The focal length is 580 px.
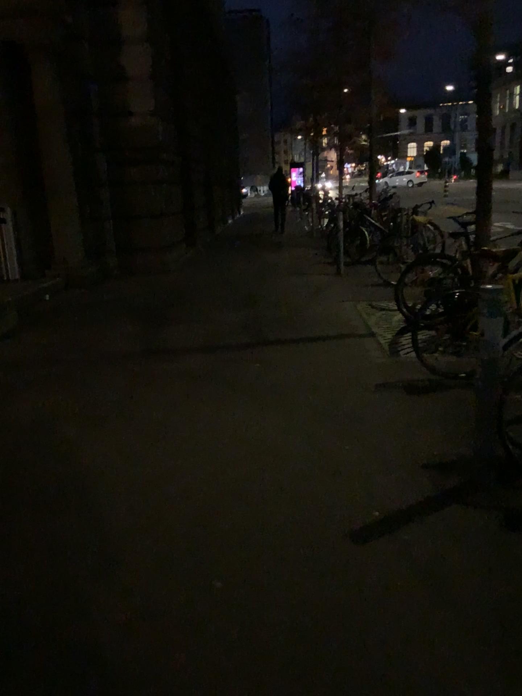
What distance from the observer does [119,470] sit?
2.96 metres

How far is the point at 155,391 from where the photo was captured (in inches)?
158

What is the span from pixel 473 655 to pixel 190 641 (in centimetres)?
88

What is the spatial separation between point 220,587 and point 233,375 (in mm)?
2305

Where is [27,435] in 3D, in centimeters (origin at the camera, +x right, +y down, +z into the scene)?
(-137, 56, 340)

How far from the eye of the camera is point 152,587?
2100 mm

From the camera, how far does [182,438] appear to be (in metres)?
3.31

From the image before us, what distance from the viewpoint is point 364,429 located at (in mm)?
3385

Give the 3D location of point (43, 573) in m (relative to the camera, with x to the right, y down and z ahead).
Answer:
(-0.82, 0.89, 2.19)

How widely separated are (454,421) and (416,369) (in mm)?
964

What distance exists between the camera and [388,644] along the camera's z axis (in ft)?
5.96

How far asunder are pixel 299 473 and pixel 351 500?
13.3 inches

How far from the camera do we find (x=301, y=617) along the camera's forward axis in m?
1.94

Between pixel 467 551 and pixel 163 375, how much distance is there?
2654mm

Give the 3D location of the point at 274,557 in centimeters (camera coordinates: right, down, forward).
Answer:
(6, 85, 226)

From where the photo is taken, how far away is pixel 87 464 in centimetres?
303

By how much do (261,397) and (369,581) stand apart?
74.7 inches

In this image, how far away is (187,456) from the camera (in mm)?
3080
